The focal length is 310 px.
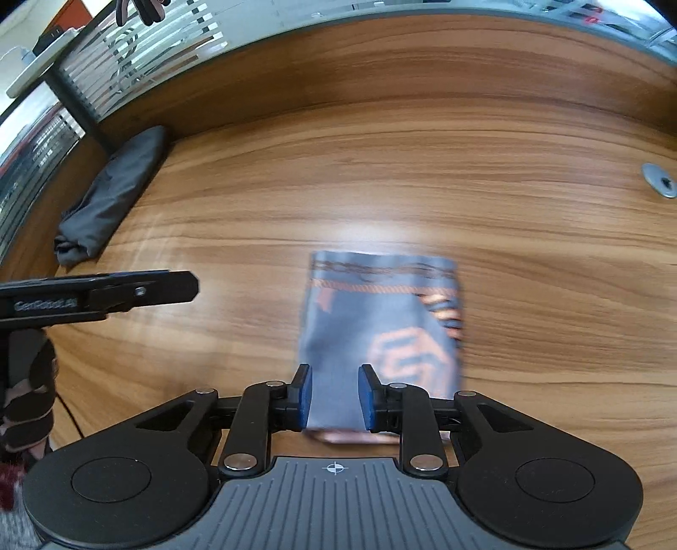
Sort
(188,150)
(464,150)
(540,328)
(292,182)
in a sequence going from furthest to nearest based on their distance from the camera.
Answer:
(188,150) > (292,182) > (464,150) > (540,328)

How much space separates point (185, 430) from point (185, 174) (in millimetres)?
532

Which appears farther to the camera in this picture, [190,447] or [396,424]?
[396,424]

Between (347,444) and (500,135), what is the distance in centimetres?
39.1

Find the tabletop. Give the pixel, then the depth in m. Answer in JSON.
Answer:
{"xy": [529, 262], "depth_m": 0.249}

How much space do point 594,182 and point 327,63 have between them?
43.0 cm

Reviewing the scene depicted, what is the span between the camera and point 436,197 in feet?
1.02

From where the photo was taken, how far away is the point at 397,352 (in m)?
0.23

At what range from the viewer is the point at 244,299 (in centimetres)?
31.2

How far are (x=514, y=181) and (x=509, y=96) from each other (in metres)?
0.21

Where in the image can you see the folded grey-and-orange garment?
[381,322]

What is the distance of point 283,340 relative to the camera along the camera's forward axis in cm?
27.5

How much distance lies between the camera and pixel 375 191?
338mm

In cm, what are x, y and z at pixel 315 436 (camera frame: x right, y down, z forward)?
(-1.4, 9.9, 20.2)

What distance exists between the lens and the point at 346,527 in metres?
0.04

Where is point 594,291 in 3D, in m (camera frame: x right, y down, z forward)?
(0.233, -0.001, 0.216)

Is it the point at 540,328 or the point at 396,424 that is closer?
the point at 396,424

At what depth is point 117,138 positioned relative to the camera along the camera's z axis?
1.992ft

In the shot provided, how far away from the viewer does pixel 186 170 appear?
0.49 metres
